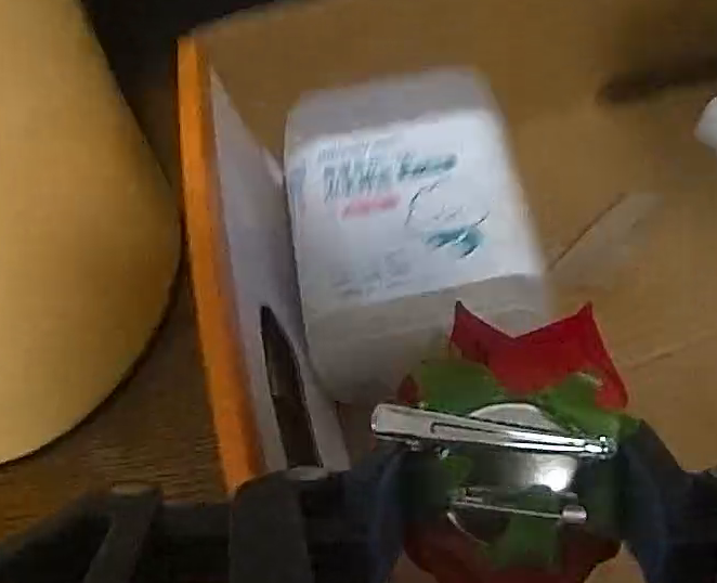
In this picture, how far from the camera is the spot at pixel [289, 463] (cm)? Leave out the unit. 16.5
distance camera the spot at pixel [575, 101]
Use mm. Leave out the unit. 261
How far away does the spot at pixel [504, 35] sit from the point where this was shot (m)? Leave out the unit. 0.236
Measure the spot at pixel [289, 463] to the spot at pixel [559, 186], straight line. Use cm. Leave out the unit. 13.3
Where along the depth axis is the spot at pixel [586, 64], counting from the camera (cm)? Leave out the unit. 25.1
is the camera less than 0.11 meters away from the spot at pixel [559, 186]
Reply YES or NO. NO
